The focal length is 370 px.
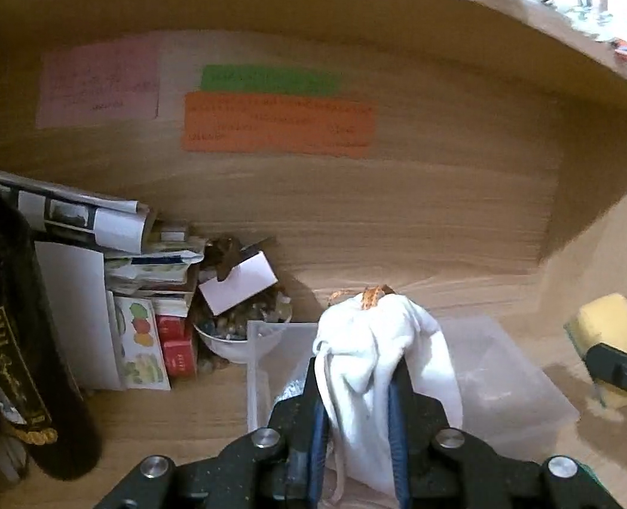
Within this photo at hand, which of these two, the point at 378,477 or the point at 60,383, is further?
the point at 60,383

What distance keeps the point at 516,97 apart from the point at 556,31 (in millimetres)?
239

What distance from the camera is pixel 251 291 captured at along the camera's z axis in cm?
34.7

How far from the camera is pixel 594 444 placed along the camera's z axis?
0.861 ft

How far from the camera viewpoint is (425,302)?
0.475 meters

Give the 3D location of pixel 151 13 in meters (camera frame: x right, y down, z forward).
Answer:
(-0.139, -0.199, 0.232)

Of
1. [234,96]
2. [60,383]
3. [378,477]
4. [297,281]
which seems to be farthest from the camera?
[297,281]

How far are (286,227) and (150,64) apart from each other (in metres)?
0.231

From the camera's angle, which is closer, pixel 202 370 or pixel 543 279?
pixel 202 370

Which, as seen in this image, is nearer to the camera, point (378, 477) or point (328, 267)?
point (378, 477)

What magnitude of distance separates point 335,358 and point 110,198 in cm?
21.9

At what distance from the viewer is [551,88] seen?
13.89 inches

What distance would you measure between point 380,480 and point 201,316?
0.283 metres

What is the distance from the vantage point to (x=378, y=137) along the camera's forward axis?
37.4cm

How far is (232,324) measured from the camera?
1.147 feet

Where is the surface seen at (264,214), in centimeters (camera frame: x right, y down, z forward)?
(-5.3, -4.3, 38.9)

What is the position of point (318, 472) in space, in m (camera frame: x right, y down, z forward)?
(0.000, 0.048, 0.071)

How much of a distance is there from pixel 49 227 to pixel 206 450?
224 mm

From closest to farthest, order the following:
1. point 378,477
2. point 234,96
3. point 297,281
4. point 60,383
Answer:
1. point 378,477
2. point 60,383
3. point 234,96
4. point 297,281

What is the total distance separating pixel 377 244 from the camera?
1.409ft

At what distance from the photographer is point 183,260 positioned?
294mm

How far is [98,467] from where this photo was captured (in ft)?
0.771

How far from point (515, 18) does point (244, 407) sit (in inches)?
15.37
